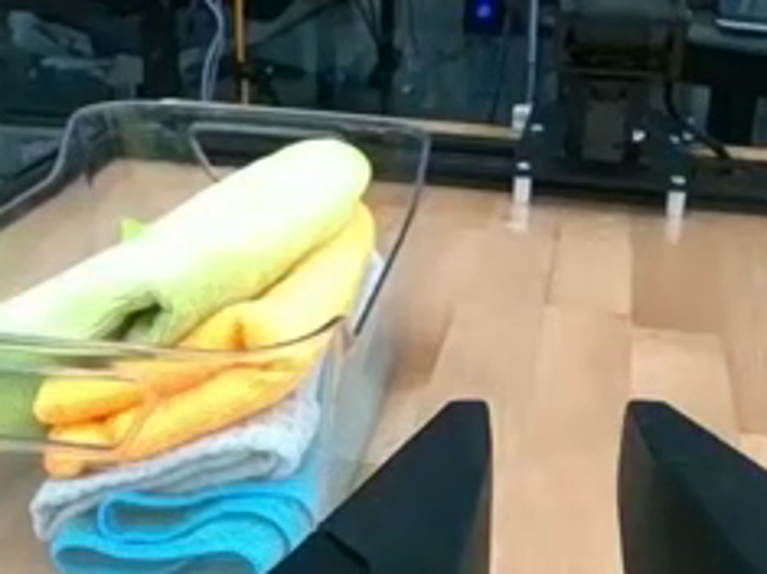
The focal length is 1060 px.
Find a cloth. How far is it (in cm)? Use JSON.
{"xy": [249, 451], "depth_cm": 33.7}
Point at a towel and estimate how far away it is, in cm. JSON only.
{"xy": [155, 546], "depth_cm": 34.1}
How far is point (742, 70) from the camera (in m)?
1.12
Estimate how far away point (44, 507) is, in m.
0.34
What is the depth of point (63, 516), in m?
0.34
